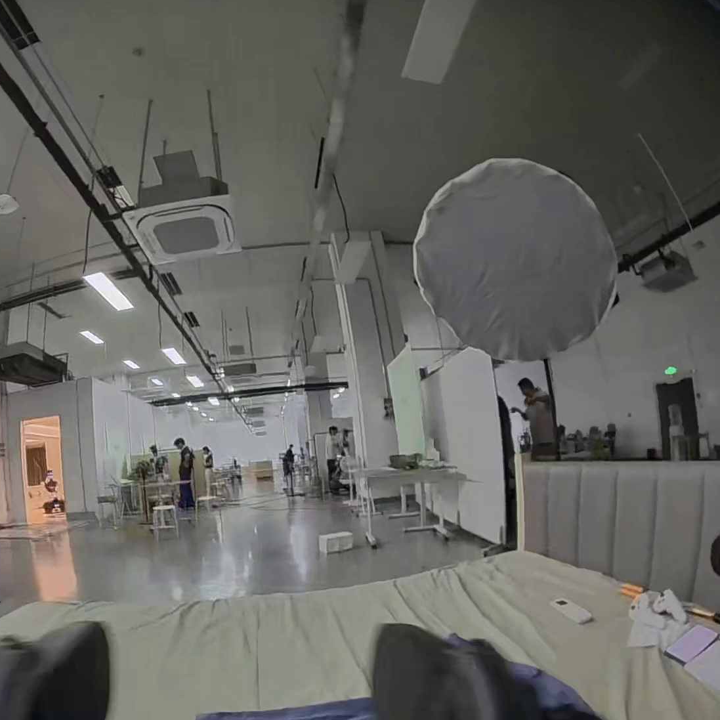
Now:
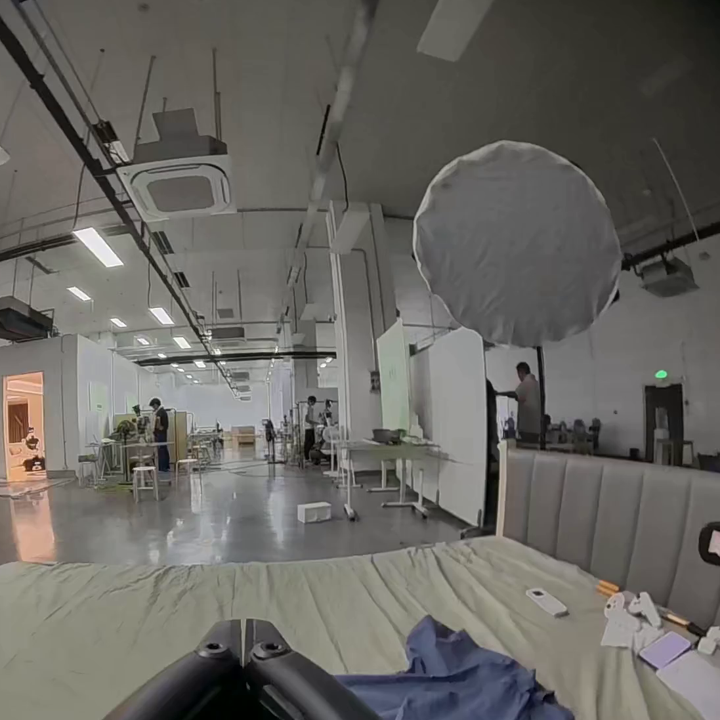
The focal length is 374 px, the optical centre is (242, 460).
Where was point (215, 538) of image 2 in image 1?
[238, 573]
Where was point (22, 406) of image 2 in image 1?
[40, 449]
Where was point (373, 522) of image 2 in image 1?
[395, 548]
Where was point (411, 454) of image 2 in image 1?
[429, 477]
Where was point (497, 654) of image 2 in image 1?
[523, 665]
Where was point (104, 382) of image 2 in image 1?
[119, 424]
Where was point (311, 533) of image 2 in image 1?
[334, 562]
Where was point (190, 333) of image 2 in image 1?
[202, 371]
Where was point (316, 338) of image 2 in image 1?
[327, 370]
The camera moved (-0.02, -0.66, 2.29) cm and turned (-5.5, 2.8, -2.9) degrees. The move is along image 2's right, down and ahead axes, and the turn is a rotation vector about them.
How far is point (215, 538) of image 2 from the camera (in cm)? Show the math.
Same point in image 1: (238, 573)
Lens distortion: small
Corrected for the turn = (238, 573) rotated by (5.5, -2.8, 2.9) degrees = (215, 534)
Shift in y = 534 - 538 = -4 px, too small to triangulate
Estimated depth ~ 329.8 cm
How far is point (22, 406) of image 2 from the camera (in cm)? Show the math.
Same point in image 1: (40, 449)
Lens distortion: too large to triangulate
Estimated depth ~ 714.3 cm
